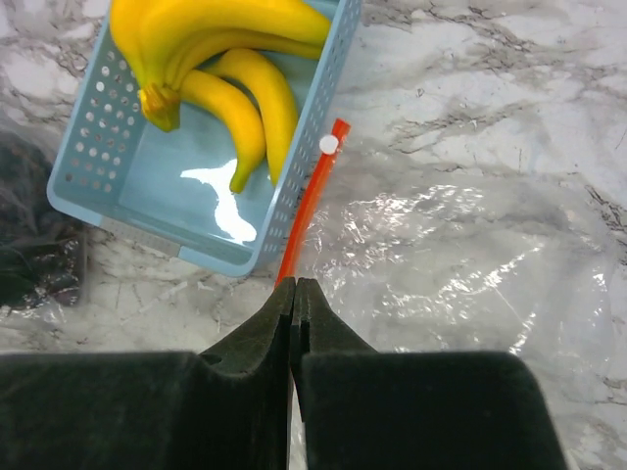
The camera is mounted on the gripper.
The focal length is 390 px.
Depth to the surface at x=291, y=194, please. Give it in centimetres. approx. 33.3 centimetres
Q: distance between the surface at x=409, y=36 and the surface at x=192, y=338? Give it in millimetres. approx. 368 millimetres
